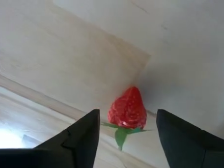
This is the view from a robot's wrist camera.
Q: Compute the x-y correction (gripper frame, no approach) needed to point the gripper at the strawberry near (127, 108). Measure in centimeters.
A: left by 0.2 and up by 0.1
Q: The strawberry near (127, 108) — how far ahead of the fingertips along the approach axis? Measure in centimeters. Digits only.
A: 1.3
